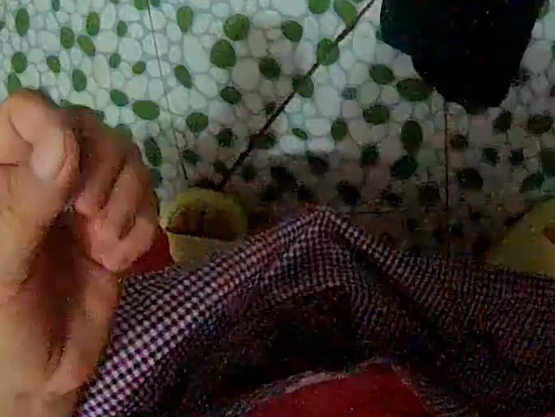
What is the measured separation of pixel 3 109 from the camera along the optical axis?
0.155m

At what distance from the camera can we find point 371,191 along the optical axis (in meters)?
0.557

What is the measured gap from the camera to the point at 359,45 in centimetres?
47.3

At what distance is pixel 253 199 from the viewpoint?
60.0 centimetres

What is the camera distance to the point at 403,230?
0.571 m

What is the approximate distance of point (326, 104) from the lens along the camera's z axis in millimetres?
513
